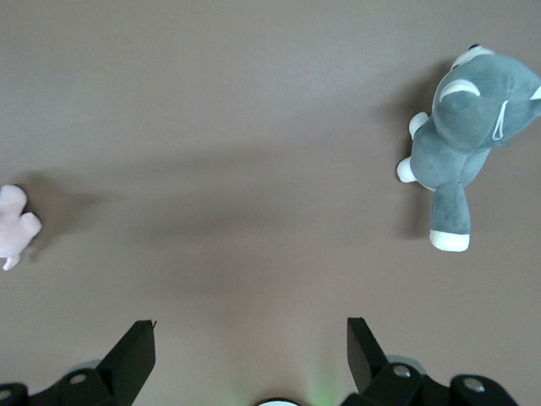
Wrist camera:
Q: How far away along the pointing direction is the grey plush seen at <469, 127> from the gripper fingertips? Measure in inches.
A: 9.6 in
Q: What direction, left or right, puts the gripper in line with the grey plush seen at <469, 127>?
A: right
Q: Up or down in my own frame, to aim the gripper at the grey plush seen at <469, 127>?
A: up
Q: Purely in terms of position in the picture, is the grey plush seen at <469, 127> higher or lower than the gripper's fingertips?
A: higher
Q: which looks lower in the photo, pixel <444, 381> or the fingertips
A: pixel <444, 381>
